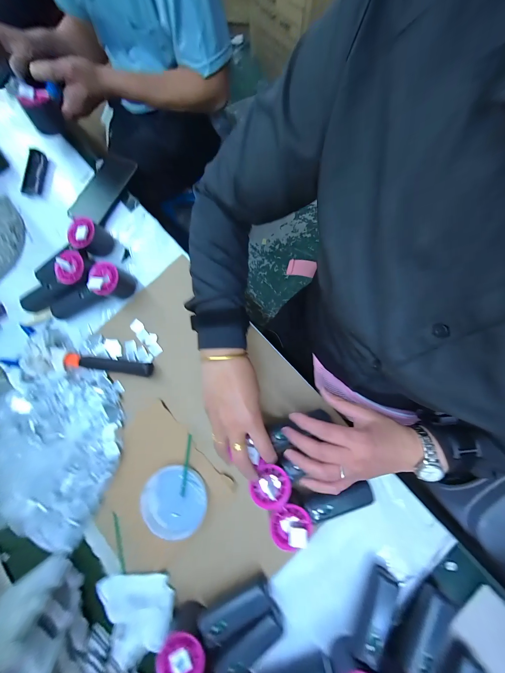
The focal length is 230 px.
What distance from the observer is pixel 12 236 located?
472mm

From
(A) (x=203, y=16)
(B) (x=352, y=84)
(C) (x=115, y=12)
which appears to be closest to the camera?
(B) (x=352, y=84)

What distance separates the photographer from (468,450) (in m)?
0.281

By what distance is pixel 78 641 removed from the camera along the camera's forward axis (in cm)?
34.1

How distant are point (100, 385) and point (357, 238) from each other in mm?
460

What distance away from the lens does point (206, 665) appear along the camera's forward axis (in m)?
0.295

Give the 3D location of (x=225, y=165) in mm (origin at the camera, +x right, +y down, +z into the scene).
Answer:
(-29, -183, 244)

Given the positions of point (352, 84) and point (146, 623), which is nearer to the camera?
point (352, 84)

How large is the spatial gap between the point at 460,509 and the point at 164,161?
1.307 m

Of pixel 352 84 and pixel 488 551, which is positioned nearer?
pixel 352 84

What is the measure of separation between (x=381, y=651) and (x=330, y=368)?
0.374m

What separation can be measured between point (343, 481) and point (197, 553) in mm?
277

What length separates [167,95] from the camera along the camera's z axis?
0.523 m

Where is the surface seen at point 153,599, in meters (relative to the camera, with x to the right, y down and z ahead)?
(-0.148, 0.392, 0.340)

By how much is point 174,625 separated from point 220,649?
0.231 feet

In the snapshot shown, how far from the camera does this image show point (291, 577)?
350 mm

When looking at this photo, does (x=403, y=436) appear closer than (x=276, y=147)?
No

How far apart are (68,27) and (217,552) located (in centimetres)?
128.2

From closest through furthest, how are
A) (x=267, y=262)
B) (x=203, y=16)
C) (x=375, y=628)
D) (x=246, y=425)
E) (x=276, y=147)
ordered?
(x=276, y=147)
(x=246, y=425)
(x=375, y=628)
(x=203, y=16)
(x=267, y=262)

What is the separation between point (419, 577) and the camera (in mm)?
336

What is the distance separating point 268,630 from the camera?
1.046 ft

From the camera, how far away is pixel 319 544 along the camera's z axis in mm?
358

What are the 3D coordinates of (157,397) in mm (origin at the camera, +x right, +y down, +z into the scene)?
(-168, 107, 401)
